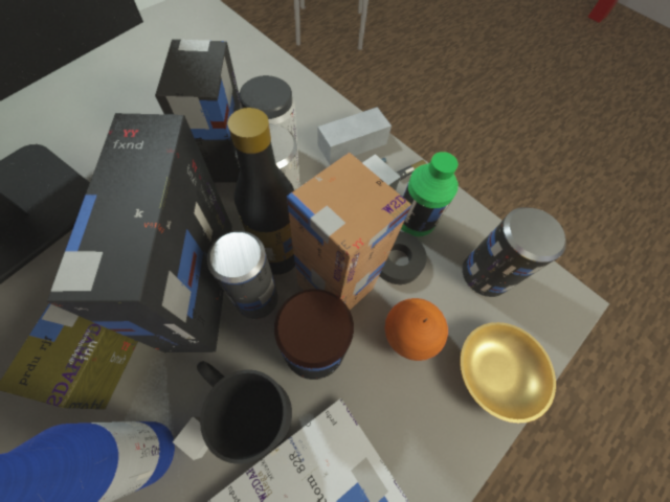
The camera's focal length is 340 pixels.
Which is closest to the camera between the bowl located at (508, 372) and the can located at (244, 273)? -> The can
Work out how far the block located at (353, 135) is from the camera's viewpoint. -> ~51.1 centimetres
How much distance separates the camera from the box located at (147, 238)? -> ~24.6 centimetres
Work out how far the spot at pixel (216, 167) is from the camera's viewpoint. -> ~47.9 centimetres
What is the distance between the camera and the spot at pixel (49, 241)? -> ~44.4 centimetres
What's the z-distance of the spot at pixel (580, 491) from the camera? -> ~115.1 centimetres
